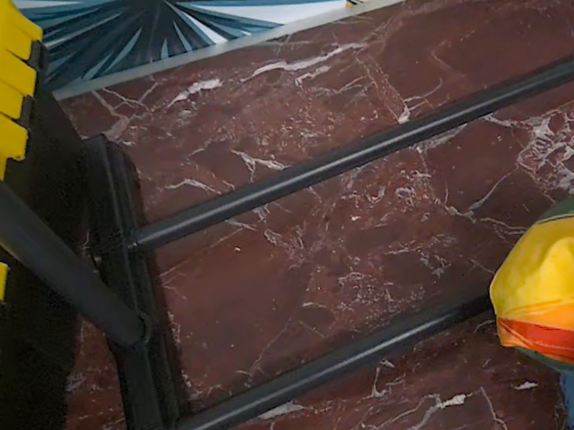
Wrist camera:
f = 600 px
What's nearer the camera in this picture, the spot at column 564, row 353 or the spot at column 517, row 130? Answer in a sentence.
Between the spot at column 564, row 353 and the spot at column 517, row 130, the lens is nearest to the spot at column 564, row 353.
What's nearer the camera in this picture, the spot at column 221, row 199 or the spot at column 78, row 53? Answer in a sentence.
Between the spot at column 221, row 199 and the spot at column 78, row 53, the lens is nearest to the spot at column 221, row 199.
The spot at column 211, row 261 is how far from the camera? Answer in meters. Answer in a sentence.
The spot at column 211, row 261 lies at roughly 0.512m from the camera.
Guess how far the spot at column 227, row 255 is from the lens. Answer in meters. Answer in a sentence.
From the viewpoint of this photo, the spot at column 227, row 255 is 0.511m away.
